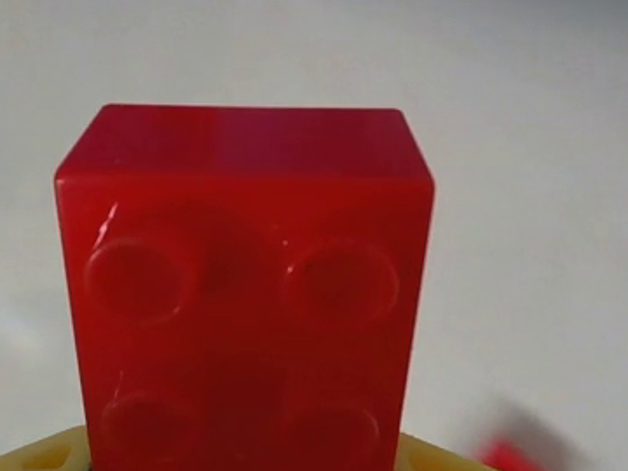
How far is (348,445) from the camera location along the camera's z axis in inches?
2.65

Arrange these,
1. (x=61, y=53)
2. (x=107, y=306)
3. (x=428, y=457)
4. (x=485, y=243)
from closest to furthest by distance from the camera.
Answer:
(x=107, y=306), (x=428, y=457), (x=485, y=243), (x=61, y=53)

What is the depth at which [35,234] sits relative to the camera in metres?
0.34

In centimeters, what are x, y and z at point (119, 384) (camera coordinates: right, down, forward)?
(-1.8, 1.4, 6.3)

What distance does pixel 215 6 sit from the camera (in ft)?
1.03

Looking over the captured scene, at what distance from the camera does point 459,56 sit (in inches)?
11.12

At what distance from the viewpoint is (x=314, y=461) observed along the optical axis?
0.223ft

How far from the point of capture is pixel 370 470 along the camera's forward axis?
69 millimetres

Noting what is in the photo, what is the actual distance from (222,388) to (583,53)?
248 mm

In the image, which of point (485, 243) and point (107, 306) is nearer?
point (107, 306)

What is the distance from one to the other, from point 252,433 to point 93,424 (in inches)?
0.61

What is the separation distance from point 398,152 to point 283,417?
0.089ft

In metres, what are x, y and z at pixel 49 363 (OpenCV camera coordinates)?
(-0.133, 0.065, 0.332)

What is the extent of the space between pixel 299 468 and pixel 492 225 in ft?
0.73

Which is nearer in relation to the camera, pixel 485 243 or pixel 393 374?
pixel 393 374

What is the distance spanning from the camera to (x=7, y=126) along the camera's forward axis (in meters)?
0.34

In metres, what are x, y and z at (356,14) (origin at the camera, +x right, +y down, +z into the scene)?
(0.018, -0.094, 0.295)

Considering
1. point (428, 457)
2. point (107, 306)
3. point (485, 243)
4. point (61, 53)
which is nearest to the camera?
point (107, 306)

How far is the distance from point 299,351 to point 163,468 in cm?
2.0

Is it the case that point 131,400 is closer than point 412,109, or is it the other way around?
point 131,400

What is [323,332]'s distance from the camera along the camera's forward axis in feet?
0.20

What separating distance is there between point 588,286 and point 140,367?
236 millimetres

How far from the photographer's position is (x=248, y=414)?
65 mm
